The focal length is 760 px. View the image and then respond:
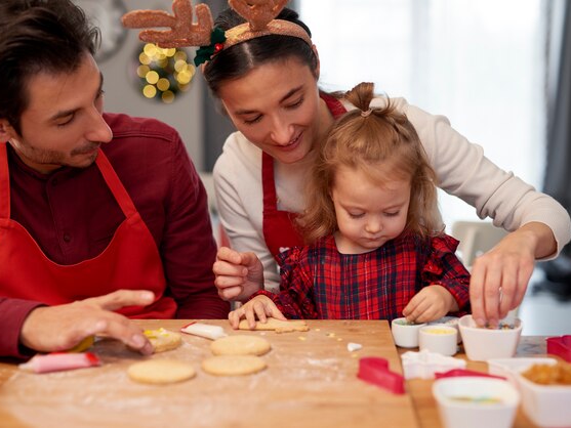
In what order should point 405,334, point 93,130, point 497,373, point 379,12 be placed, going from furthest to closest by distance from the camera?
point 379,12, point 93,130, point 405,334, point 497,373

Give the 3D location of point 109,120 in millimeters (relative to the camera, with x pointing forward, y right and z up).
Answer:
(1841, -429, 228)

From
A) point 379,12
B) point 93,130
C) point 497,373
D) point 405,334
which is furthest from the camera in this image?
point 379,12

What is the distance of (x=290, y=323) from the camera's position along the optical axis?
4.67 feet

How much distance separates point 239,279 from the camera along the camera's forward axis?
1628 mm

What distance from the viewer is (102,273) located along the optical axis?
1694mm

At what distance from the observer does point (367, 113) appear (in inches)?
67.1

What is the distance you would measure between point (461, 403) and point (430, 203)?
0.77 m

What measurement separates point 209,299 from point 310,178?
1.26 feet

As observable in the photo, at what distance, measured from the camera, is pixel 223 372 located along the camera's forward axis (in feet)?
3.74

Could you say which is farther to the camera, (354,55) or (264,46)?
(354,55)

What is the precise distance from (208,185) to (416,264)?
1539 millimetres

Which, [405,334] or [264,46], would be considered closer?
[405,334]

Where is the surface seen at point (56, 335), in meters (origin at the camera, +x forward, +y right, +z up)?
(1.24, -0.37, -0.20)

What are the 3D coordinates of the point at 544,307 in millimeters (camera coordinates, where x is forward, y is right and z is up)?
(4696, 1603, -580)

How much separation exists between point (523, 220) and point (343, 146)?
1.34ft

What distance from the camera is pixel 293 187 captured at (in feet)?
6.16

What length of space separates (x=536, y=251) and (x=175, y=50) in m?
4.06

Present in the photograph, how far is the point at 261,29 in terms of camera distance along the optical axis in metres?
1.68

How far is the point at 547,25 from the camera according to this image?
16.7ft

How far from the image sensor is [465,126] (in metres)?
5.19

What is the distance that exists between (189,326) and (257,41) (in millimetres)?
650

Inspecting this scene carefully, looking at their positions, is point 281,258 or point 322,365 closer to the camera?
point 322,365
